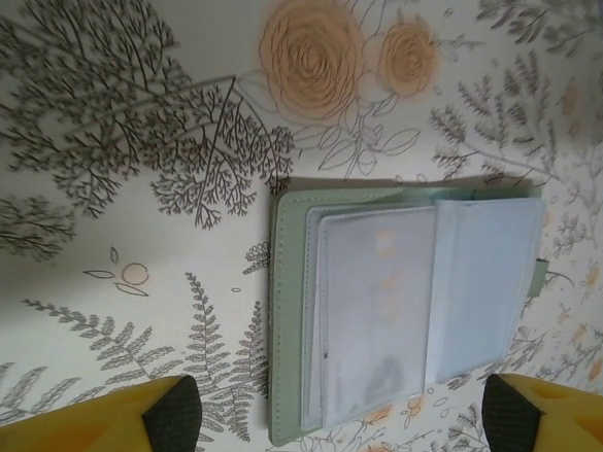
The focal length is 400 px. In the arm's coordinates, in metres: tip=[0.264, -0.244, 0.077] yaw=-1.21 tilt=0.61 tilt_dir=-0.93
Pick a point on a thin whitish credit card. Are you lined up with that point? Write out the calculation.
Thin whitish credit card: at (376, 252)
Where the gripper would land if lowered straight down: (241, 302)
Error right in the image ≈ 0.053 m
Error up in the image ≈ 0.011 m
Image right, in the arm's axes = (cos(yaw), sin(yaw)) = (cos(-1.21), sin(-1.21)) = (0.353, -0.936)
Image up, in the arm's axes = (-sin(yaw), cos(yaw)) = (0.936, 0.353)
Move = error right * image right + error up * image up = 0.053 * (0.353, -0.936) + 0.011 * (0.936, 0.353) = (0.029, -0.046) m
Goal = tip + move = (0.264, -0.244) + (0.029, -0.046) = (0.293, -0.290) m
Distance to move = sqrt(0.029^2 + (-0.046)^2) = 0.054 m
Lined up (within 0.02 m)? 0.054 >= 0.02, so no
